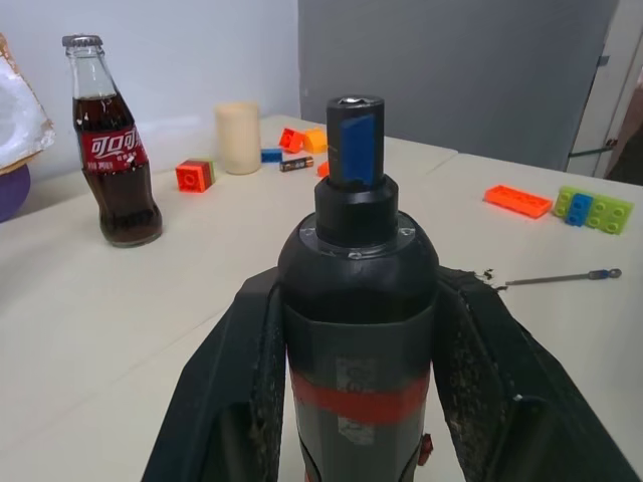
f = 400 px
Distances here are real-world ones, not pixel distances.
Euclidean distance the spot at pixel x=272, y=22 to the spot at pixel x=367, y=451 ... 34.2 inches
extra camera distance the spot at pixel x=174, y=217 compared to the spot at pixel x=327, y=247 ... 14.6 inches
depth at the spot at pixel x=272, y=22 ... 31.3 inches
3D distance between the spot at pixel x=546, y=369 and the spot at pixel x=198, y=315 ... 10.6 inches
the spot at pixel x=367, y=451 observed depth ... 3.4 inches
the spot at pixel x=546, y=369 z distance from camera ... 2.5 inches
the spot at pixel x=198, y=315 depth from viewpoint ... 11.6 inches
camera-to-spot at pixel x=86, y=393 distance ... 9.2 inches
